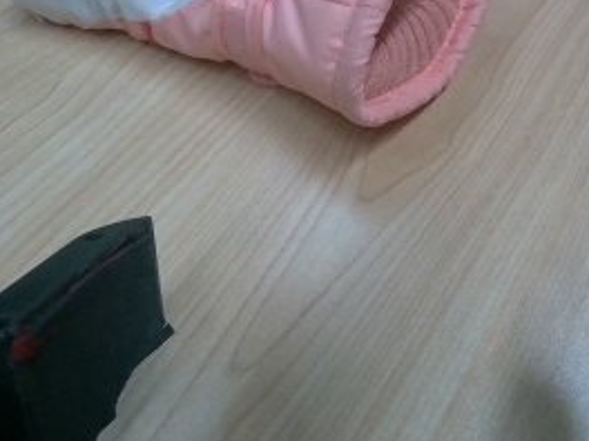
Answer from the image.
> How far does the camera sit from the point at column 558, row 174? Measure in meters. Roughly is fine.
Approx. 0.14m
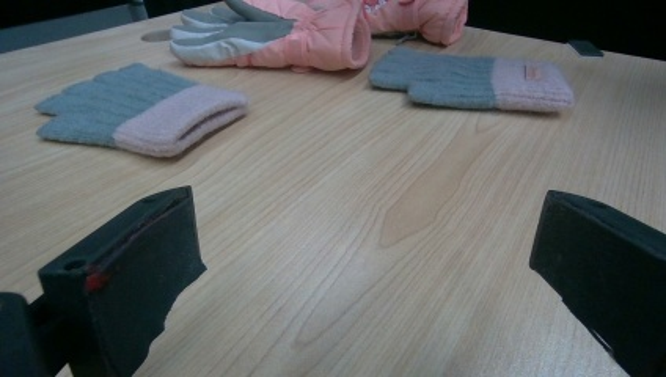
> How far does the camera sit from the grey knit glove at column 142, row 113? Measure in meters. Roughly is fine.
Approx. 0.24m
